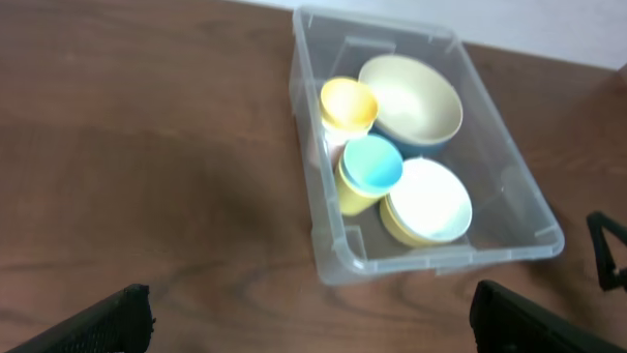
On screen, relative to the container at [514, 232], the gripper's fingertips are lower.
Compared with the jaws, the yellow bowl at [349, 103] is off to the right.
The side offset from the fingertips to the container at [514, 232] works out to 26.7 centimeters right.
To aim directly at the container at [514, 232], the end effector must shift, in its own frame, down.
